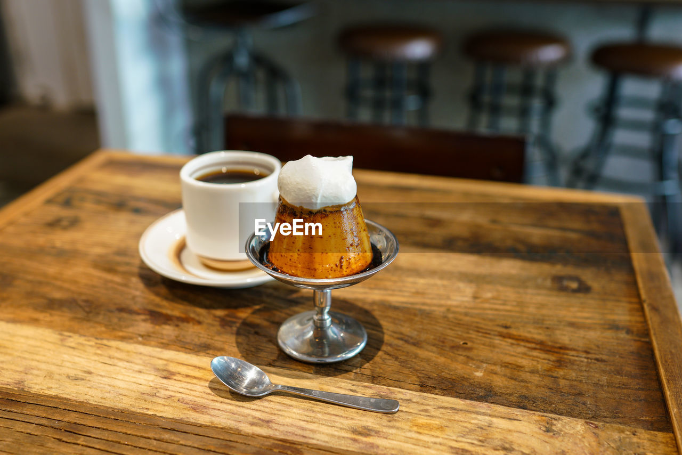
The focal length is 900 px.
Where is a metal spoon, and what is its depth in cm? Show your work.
Position in the image: (262, 386)
Edges: (211, 368), (396, 411)
Span in pixels = √((396 − 211)² + (411 − 368)²) = 190 px
Actual span ≈ 12.7 cm
Depth = focal length × actual span / span in pixels = 900 × 12.7 / 190 = 60.2 cm
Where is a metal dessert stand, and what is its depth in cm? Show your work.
Position in the image: (323, 322)
Edges: (297, 359), (370, 221)
Span in pixels = √((370 − 297)² + (359 − 221)²) = 156 px
Actual span ≈ 11.1 cm
Depth = focal length × actual span / span in pixels = 900 × 11.1 / 156 = 64.0 cm
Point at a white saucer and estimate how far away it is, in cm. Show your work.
Position in the image: (184, 260)
Edges: (141, 235), (265, 282)
Span in pixels = √((265 − 141)² + (282 − 235)²) = 133 px
Actual span ≈ 10.6 cm
Depth = focal length × actual span / span in pixels = 900 × 10.6 / 133 = 71.7 cm
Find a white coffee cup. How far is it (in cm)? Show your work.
Position in the image: (224, 206)
Edges: (207, 265), (244, 151)
Span in pixels = √((244 − 207)² + (265 − 151)²) = 120 px
Actual span ≈ 9.1 cm
Depth = focal length × actual span / span in pixels = 900 × 9.1 / 120 = 68.2 cm
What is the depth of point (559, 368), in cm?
62.2
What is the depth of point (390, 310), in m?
0.684
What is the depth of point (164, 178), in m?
0.913
